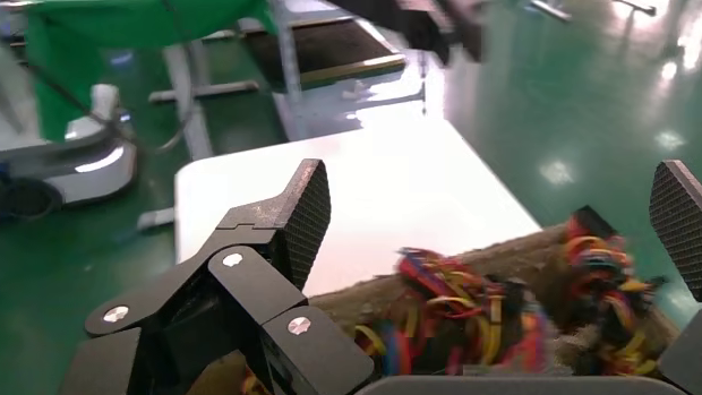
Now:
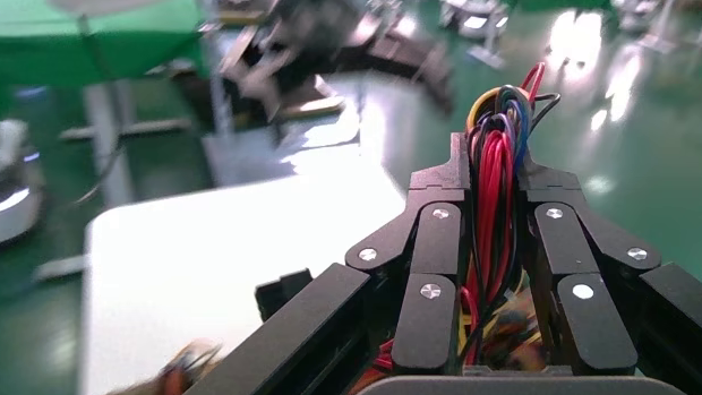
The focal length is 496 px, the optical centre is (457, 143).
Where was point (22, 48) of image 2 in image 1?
[106, 10]
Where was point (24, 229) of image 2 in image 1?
[125, 182]
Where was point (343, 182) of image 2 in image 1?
[410, 133]
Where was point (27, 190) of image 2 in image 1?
[124, 147]
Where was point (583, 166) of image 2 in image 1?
[652, 121]
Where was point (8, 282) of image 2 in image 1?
[114, 230]
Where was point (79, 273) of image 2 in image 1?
[172, 223]
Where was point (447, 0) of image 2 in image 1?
out of view
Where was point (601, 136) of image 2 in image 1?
[673, 88]
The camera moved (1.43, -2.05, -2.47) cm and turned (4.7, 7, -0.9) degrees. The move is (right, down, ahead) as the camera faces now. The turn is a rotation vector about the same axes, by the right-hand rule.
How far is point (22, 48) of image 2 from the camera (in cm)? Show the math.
Same point in image 1: (106, 10)
Lens distortion: small
Corrected for the turn = (106, 10) rotated by (-4.7, -7, 0.9) degrees = (17, 35)
Disparity in y = 35 - 48 = -13 px
Pixels from centre = 35 - 143 = -108 px
Depth = (focal length × move down - pixels from centre × move ahead) / disparity = (496 × (-2.05) - (-108) × (-2.47)) / (-13) = (-1016.8 - 266.76) / (-13) = -1283.56 / (-13) = 98.7 cm
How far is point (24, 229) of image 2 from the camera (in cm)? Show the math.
Same point in image 1: (125, 182)
Lens distortion: small
Corrected for the turn = (125, 182) rotated by (-4.7, -7, 0.9) degrees = (24, 223)
Disparity in y = 223 - 229 = -6 px, too small to triangulate
Estimated depth ≈ 172.1 cm
